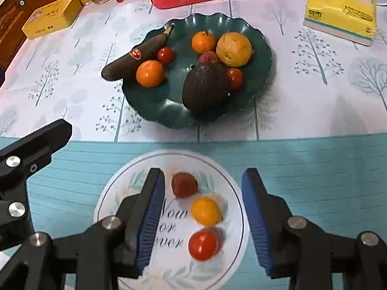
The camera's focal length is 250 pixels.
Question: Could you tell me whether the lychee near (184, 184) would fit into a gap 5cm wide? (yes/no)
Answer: yes

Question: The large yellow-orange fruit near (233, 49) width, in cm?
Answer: 5.6cm

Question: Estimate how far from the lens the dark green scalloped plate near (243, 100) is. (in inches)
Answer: 13.3in

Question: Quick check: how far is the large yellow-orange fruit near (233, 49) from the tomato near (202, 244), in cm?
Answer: 26.3cm

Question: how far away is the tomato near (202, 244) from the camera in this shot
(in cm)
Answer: 24.1cm

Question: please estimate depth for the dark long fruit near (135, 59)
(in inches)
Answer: 15.1in

